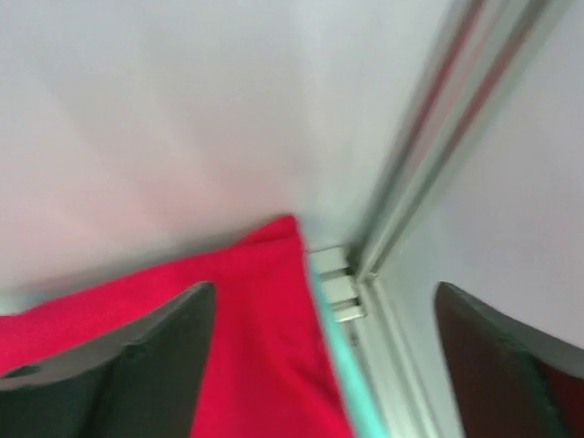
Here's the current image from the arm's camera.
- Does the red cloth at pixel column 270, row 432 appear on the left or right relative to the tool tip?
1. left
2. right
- 1.
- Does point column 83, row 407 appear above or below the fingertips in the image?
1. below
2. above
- 1.
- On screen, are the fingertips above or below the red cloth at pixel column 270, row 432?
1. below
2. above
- 2.
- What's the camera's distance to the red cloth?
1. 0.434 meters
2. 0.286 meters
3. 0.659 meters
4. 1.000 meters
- 2.
